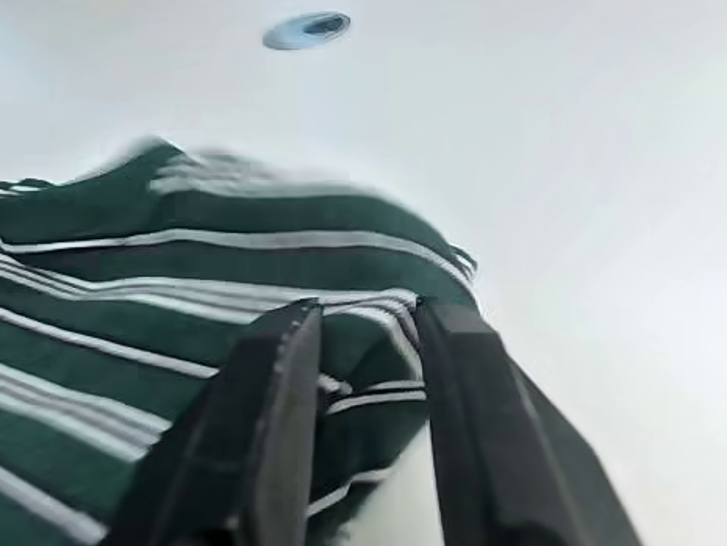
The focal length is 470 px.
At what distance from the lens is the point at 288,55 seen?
30.4cm

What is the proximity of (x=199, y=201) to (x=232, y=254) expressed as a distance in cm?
2.8

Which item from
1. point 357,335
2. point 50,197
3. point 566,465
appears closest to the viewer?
point 566,465

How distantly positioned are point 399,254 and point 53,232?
0.138m

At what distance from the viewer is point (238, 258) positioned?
14.3 centimetres

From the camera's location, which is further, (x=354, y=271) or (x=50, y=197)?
(x=50, y=197)

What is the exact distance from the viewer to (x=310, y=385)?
80 mm

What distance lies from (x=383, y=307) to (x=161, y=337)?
0.214ft

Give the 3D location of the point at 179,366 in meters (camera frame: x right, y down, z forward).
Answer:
(-0.049, 0.025, 0.124)

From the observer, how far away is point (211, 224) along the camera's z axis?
0.154m

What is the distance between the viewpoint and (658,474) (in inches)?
4.10

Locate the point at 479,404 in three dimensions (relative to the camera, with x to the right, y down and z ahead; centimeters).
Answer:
(1.5, 1.7, 6.2)

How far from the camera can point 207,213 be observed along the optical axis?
6.18 inches

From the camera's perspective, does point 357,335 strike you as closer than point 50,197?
Yes

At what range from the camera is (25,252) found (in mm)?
178

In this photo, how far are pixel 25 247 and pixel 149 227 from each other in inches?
2.23

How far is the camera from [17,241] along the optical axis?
18.3cm

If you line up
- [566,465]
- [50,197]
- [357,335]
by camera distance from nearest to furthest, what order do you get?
[566,465] < [357,335] < [50,197]

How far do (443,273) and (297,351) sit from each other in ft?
0.196

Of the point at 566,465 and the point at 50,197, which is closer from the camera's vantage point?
the point at 566,465

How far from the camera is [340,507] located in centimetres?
9.6

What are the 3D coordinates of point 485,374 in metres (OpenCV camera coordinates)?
(0.017, 0.014, 0.066)

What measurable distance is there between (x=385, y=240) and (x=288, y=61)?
0.210m
